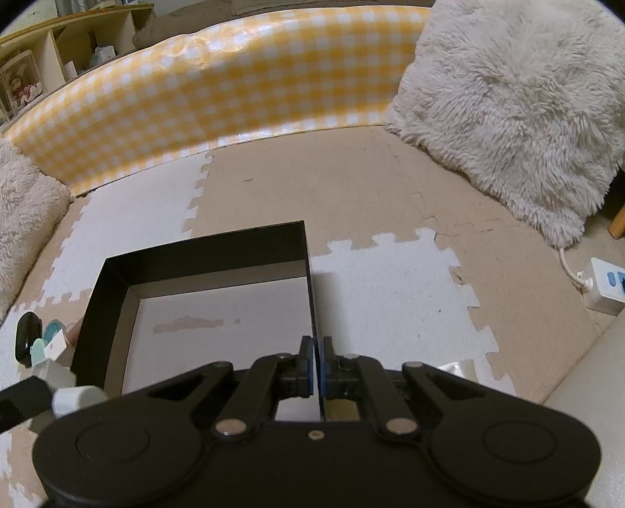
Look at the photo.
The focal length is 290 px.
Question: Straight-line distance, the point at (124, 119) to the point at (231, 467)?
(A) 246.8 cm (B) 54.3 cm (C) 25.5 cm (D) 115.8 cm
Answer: B

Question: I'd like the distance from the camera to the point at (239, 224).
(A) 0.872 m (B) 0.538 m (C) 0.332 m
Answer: C

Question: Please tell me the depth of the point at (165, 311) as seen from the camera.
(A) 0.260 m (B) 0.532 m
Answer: A

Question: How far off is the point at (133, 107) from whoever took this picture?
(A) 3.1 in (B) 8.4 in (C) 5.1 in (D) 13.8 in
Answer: D

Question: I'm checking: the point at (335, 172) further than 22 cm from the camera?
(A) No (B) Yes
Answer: B

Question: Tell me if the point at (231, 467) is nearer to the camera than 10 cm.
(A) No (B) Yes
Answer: B

